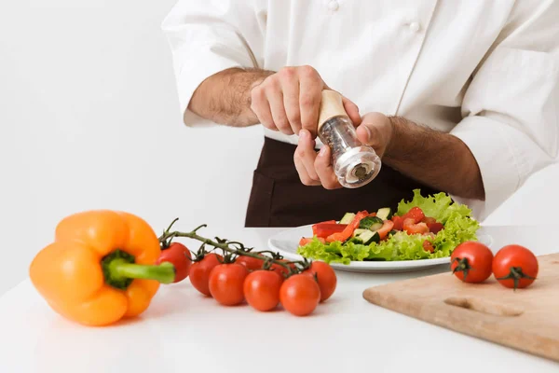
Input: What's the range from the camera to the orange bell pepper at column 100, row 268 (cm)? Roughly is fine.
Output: 97 centimetres
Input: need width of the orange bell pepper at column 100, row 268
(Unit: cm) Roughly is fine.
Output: 10 centimetres
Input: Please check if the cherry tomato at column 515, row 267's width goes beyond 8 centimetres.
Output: no
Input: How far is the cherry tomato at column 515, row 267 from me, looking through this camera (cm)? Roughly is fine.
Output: 102 centimetres
